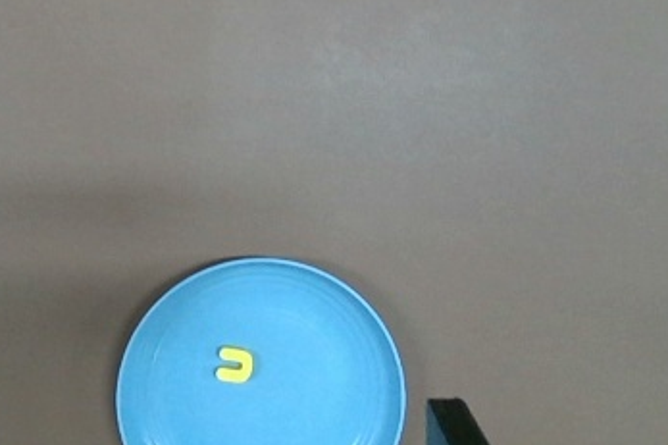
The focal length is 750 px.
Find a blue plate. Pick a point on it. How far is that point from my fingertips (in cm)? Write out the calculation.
Where the fingertips would meet: pixel (209, 411), depth ≈ 16.4 cm
Blue plate: pixel (260, 378), depth ≈ 52.7 cm
Ahead = object depth - fingertip depth = 52.7 - 16.4 = 36.3 cm
Right of the fingertips ≈ 1.2 cm
Down from the fingertips ≈ 10.9 cm
Straight-line distance = √(ahead² + right² + down²) = √(36.3² + 1.2² + 10.9²) = 37.9 cm
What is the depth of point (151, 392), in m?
0.52
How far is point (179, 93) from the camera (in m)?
0.53
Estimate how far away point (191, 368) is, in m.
0.53
